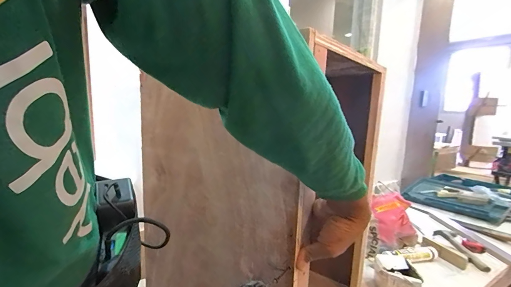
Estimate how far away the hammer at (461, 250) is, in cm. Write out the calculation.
Edge pixels: (437, 230), (490, 270)
True size across the view ≈ 27.2 cm
Size in pixels = √((490 - 437)² + (270 - 230)²) = 66 px
Focal length ≈ 270 px
Distance from the camera = focal length × true size / size in pixels = 270 × 27.2 / 66 = 111.3 cm
